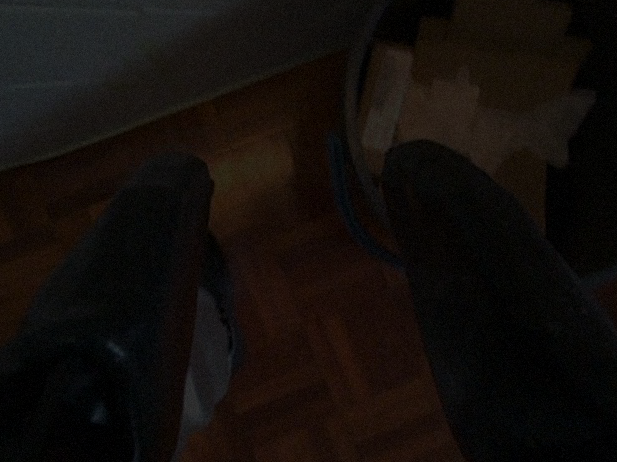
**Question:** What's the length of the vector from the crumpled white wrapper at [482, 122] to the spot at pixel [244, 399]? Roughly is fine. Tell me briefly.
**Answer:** Straight line: 46 cm.

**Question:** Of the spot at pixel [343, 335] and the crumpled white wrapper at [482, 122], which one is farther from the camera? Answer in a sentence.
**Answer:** The spot at pixel [343, 335] is further away.

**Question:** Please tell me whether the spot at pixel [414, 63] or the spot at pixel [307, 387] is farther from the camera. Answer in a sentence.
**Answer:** My answer is the spot at pixel [307, 387].

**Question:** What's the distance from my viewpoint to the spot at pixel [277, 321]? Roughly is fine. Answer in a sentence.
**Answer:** I'd estimate 68 cm.

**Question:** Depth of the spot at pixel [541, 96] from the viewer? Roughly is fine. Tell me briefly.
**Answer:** 49 cm, roughly.

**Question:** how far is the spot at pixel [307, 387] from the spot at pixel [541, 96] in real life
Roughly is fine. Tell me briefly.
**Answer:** roughly 46 cm

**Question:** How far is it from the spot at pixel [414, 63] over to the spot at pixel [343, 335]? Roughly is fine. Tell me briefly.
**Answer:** About 37 cm.

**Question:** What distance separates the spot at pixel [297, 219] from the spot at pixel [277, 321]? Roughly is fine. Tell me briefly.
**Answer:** Approximately 14 cm.

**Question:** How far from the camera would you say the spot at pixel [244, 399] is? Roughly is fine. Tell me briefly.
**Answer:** 68 cm from the camera.

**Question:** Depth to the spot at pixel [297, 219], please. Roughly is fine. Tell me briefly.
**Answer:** Roughly 67 cm from the viewpoint.

